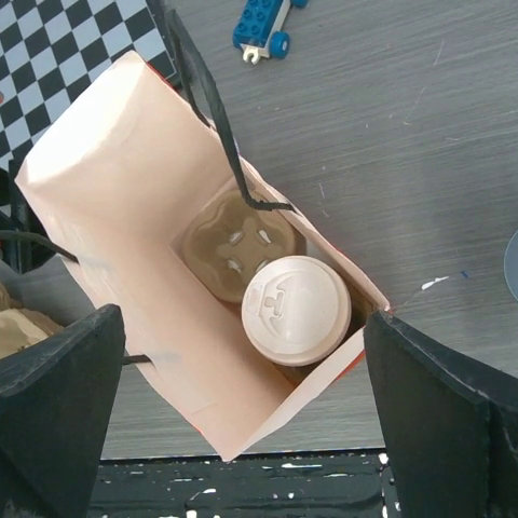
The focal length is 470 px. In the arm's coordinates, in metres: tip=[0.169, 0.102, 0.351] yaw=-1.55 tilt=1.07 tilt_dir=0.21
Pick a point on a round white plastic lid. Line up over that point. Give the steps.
Round white plastic lid: at (295, 310)
Spot straight below the gripper: (346, 333)
Offset right in the picture ≈ -0.039 m
Offset up in the picture ≈ 0.019 m
Picture right, in the arm's axes = (cos(yaw), sin(yaw)) = (cos(-1.55), sin(-1.55)) = (0.021, -1.000)
Picture up, in the arm's axes = (-sin(yaw), cos(yaw)) = (1.000, 0.021)
Move = offset right × picture right + offset up × picture up = -0.039 × (0.021, -1.000) + 0.019 × (1.000, 0.021) = (0.018, 0.039) m
New position = tip + move = (0.169, 0.102) + (0.018, 0.039) = (0.187, 0.141) m
Distance to move = √(0.018² + 0.039²) = 0.043 m
Lined up before the move (within 0.02 m)? 0.043 ≥ 0.02, so no
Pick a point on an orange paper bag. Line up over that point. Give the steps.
Orange paper bag: at (130, 164)
Spot straight below the gripper: (346, 333)
Offset right in the picture ≈ -0.141 m
Offset up in the picture ≈ 0.124 m
Picture right, in the arm's axes = (cos(yaw), sin(yaw)) = (cos(-1.55), sin(-1.55)) = (0.021, -1.000)
Picture up, in the arm's axes = (-sin(yaw), cos(yaw)) = (1.000, 0.021)
Move = offset right × picture right + offset up × picture up = -0.141 × (0.021, -1.000) + 0.124 × (1.000, 0.021) = (0.121, 0.144) m
New position = tip + move = (0.169, 0.102) + (0.121, 0.144) = (0.290, 0.246) m
Distance to move = √(0.121² + 0.144²) = 0.188 m
Lined up before the move (within 0.02 m)? 0.188 ≥ 0.02, so no
